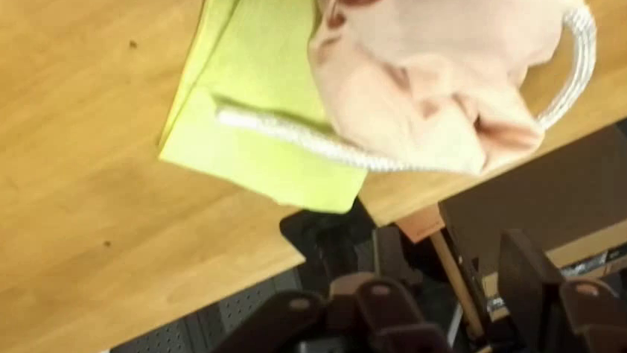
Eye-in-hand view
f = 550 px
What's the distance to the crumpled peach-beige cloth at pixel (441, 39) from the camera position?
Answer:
Roughly 28 centimetres from the viewpoint.
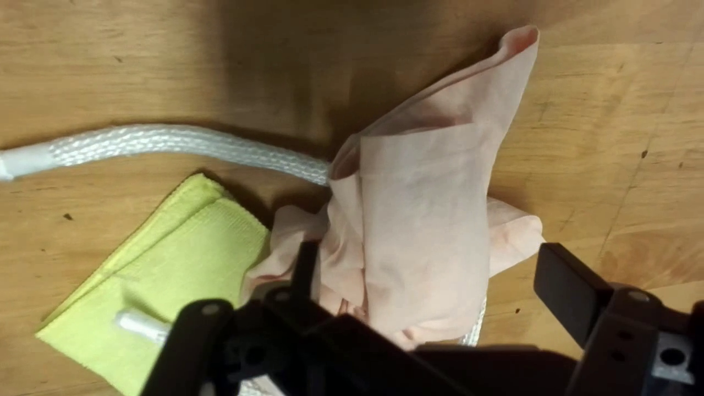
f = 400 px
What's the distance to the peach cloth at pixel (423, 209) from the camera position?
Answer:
Roughly 21 centimetres from the viewpoint.
